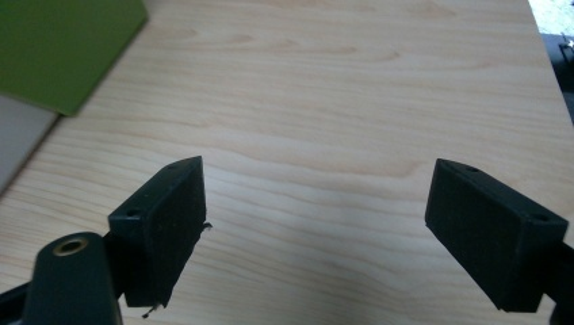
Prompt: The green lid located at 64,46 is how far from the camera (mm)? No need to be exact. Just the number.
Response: 185

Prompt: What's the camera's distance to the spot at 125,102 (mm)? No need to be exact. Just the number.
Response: 209

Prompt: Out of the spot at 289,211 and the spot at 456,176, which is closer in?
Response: spot at 456,176

